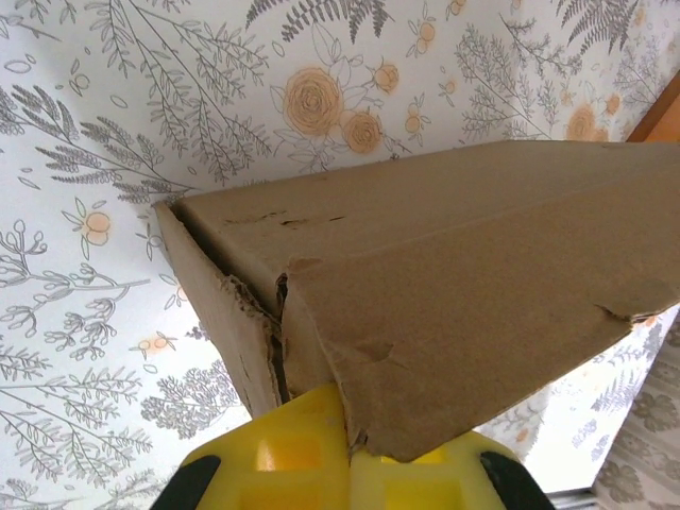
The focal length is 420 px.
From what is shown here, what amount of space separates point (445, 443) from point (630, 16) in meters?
0.487

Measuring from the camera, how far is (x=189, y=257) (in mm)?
176

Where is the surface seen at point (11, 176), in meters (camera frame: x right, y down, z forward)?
(-0.153, -0.036, 0.189)

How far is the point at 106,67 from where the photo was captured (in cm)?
19.5

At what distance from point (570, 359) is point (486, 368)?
19mm

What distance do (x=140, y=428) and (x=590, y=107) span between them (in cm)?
46.8

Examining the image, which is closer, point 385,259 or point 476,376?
point 476,376

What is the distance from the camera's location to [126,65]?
19.9 cm

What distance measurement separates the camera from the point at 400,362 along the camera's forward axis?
0.081 metres

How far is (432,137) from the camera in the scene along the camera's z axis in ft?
1.017

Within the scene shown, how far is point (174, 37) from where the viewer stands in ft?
0.676

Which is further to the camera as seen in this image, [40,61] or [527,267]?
[40,61]

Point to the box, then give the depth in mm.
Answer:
(468,287), 99 mm

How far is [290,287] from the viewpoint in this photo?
10.1cm

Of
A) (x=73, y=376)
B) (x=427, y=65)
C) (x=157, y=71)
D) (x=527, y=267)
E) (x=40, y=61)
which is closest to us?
(x=527, y=267)

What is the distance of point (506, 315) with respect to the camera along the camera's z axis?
0.092 meters

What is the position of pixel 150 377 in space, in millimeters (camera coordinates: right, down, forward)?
(-118, 74, 251)

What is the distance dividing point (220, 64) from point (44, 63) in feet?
0.260
